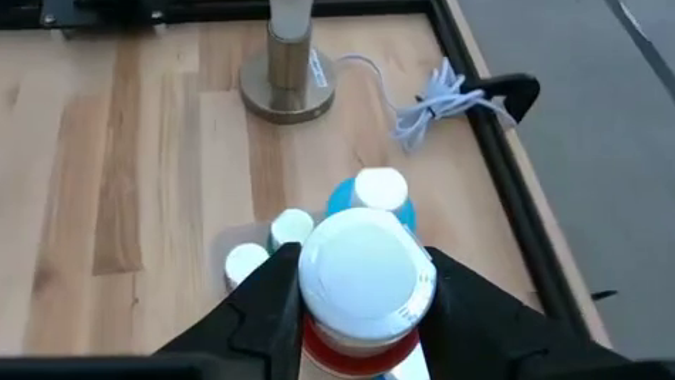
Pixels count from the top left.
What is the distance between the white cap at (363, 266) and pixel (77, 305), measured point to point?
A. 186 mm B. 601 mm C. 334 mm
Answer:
C
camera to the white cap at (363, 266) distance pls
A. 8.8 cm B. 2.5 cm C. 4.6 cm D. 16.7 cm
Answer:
A
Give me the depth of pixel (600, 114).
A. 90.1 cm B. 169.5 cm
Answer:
B
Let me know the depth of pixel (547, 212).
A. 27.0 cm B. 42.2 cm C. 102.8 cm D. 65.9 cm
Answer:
B
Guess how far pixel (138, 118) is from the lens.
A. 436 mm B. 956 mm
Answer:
A
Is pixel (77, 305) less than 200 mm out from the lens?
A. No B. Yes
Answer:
A
